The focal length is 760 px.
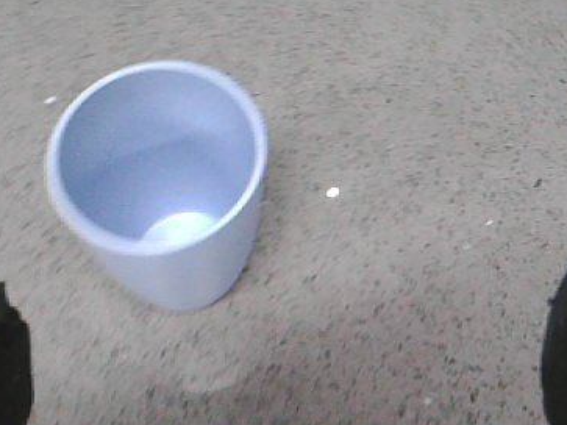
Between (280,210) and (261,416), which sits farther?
(280,210)

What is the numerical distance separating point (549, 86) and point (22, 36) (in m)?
0.297

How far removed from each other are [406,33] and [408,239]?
13.2 centimetres

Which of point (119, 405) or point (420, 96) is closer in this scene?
point (119, 405)

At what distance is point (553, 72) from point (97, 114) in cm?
26.0

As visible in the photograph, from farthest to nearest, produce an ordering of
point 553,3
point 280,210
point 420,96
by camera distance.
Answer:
1. point 553,3
2. point 420,96
3. point 280,210

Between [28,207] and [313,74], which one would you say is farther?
[313,74]

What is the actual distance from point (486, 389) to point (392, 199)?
0.338 ft

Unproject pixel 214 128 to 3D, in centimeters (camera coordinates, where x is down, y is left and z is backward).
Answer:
(-3.5, 2.9, -32.0)

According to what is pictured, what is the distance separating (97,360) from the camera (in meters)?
0.354

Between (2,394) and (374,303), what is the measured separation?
0.929ft

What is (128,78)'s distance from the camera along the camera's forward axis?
0.985 ft

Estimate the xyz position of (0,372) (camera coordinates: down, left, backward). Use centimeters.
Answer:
(1.9, 3.4, -9.4)

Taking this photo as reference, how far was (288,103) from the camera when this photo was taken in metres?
0.417

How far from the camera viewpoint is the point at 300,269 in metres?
0.374

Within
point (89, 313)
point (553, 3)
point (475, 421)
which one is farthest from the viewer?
point (553, 3)

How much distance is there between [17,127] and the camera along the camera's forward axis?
1.342 feet

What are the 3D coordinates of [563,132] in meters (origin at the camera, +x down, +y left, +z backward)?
(-0.043, -0.151, -0.408)

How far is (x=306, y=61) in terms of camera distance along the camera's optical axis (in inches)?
16.90

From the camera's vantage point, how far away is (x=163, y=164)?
0.348 metres

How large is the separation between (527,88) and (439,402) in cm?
18.4

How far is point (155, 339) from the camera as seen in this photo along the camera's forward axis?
14.11 inches

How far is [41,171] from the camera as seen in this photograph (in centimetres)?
39.7
